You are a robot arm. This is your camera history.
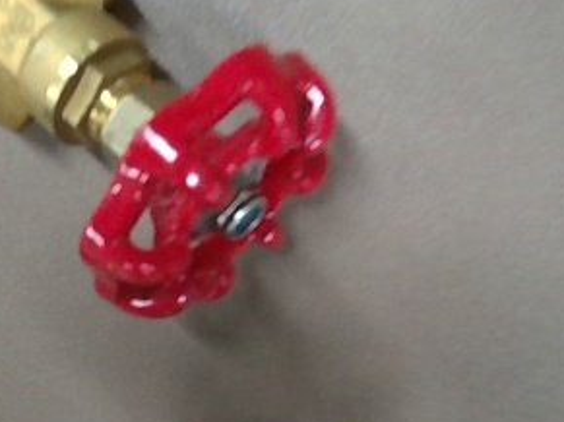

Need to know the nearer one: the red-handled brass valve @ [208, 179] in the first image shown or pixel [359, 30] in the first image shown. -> the red-handled brass valve @ [208, 179] in the first image shown
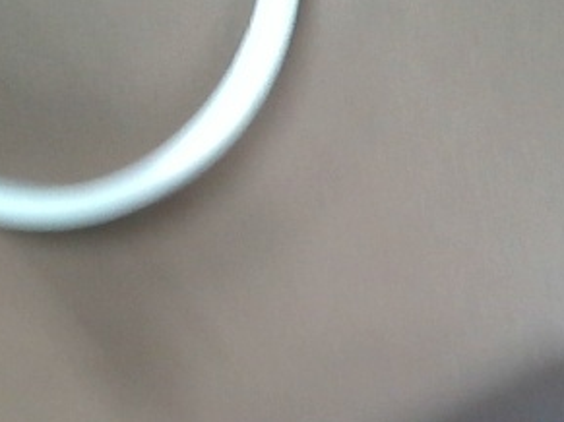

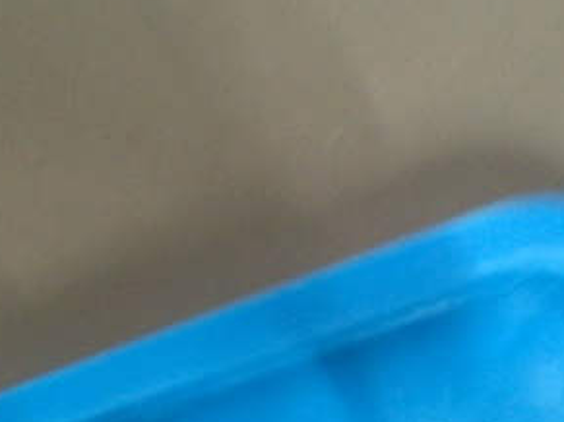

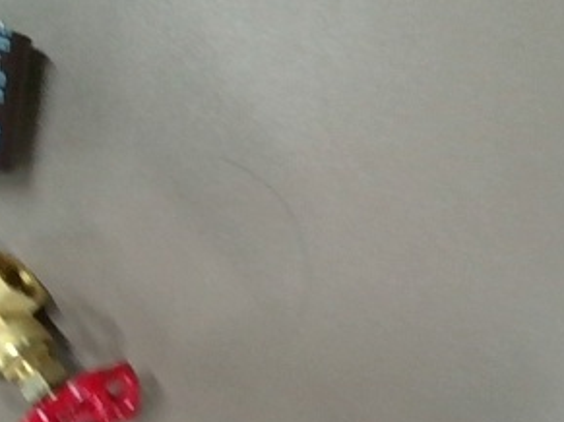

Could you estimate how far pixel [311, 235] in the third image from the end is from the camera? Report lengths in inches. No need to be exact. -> 10 in
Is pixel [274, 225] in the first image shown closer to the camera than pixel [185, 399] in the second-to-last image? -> yep
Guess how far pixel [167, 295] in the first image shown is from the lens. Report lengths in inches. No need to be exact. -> 5 in
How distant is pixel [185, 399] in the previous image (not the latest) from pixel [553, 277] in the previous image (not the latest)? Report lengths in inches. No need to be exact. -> 4 in
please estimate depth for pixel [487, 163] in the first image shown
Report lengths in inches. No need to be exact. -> 6 in
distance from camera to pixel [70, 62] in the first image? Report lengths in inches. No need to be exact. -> 5 in
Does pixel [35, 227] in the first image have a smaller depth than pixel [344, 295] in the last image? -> yep
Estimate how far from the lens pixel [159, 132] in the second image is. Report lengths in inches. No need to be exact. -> 10 in
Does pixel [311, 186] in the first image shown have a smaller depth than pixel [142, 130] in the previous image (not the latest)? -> yep
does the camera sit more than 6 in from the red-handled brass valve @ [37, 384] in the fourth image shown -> yep
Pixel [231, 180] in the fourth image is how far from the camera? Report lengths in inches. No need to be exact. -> 10 in
